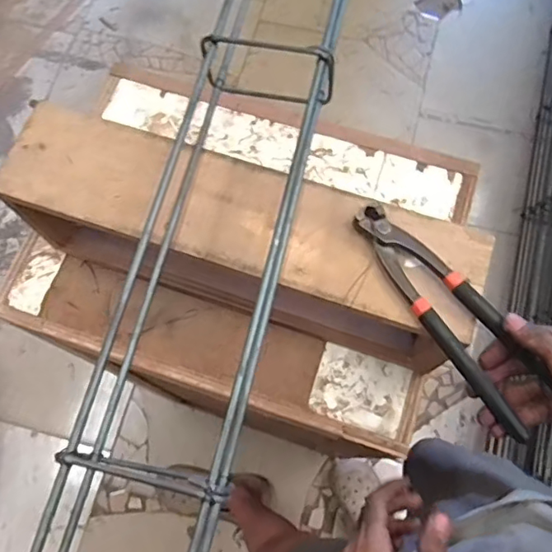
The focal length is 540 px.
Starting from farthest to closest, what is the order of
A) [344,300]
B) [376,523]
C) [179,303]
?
[179,303] → [344,300] → [376,523]

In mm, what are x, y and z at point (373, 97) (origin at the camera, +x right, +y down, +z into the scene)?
(322, -589, 1781)

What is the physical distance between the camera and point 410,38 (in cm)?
189.8

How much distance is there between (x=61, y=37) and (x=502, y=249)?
1.692 meters

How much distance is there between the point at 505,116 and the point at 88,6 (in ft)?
5.127

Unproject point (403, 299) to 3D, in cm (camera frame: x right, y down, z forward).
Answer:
(10.6, 1.9, 44.8)

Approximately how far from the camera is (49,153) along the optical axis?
0.517 meters

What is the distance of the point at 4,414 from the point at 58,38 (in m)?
1.325

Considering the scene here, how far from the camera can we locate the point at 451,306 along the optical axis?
0.453 meters

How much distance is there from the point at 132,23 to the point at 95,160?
1723 mm

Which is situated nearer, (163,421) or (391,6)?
(163,421)

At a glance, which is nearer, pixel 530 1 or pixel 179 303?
pixel 179 303

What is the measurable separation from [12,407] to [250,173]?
1.306m

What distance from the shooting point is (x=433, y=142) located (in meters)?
1.760

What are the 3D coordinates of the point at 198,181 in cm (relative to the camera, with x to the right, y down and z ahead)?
(-7.1, -8.7, 49.8)

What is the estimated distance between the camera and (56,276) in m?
0.637

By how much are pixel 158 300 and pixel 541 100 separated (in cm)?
161.7

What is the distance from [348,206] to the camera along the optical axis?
48.5 centimetres

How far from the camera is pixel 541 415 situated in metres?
0.428

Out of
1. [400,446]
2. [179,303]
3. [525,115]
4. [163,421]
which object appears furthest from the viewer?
[525,115]

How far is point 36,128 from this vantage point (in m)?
0.527

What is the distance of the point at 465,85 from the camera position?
1.915m

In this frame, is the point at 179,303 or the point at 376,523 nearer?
the point at 376,523
